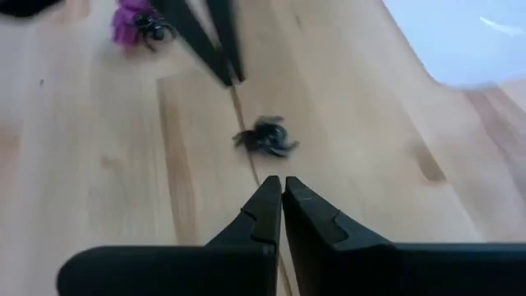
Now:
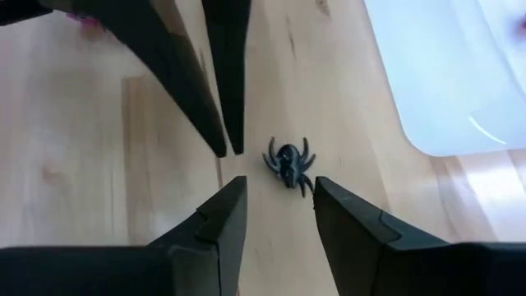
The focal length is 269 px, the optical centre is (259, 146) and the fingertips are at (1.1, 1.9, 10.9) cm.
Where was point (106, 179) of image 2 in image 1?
[151, 161]
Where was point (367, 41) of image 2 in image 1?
[376, 6]
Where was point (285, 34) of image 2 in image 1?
[292, 17]
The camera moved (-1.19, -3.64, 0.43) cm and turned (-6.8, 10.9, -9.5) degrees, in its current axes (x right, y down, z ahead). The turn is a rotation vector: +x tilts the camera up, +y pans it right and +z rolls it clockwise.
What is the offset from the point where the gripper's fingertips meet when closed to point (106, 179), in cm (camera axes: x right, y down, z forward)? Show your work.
In image 1: (151, 161)
Lens distortion: small
Corrected for the turn = (151, 161) rotated by (6.8, -10.9, 9.5) degrees = (87, 104)
Shift in y = 104 − 179 = -75 px
Pixels from centre = 104 − 146 = -42 px
Depth = (focal length × move down − pixels from centre × move ahead) / shift = (269 × (-3.64) − (-42) × 0.43) / (-75) = (-979.16 − (-18.06)) / (-75) = -961.1 / (-75) = 12.8 cm
Right of the camera = (x − centre x) × depth / focal length = (106 − 259) × 12.8 / 269 = -7.3 cm
Down from the camera = (y − centre y) × depth / focal length = (179 − 146) × 12.8 / 269 = 1.6 cm
Offset = (right, down, depth) − fingertips = (-7.3, 1.6, 12.8) − (1.1, 1.9, 10.9) = (-8.4, -0.3, 1.9) cm
Between the fingers? no
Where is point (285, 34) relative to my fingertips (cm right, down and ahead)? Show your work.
In image 1: (292, 17)
Lens distortion: small
Corrected for the turn = (292, 17) rotated by (6.8, -10.9, 9.5) degrees = (266, -19)
Shift in y = -19 − 34 = -53 px
Pixels from centre = -19 − 146 = -165 px
Depth = (focal length × move down − pixels from centre × move ahead) / shift = (269 × (-3.64) − (-165) × 0.43) / (-53) = (-979.16 − (-70.95)) / (-53) = -908.21 / (-53) = 17.1 cm
Right of the camera = (x − centre x) × depth / focal length = (285 − 259) × 17.1 / 269 = 1.7 cm
Down from the camera = (y − centre y) × depth / focal length = (34 − 146) × 17.1 / 269 = -7.1 cm
Offset = (right, down, depth) − fingertips = (1.7, -7.1, 17.1) − (1.1, 1.9, 10.9) = (0.6, -9.0, 6.2) cm
Between the fingers? no
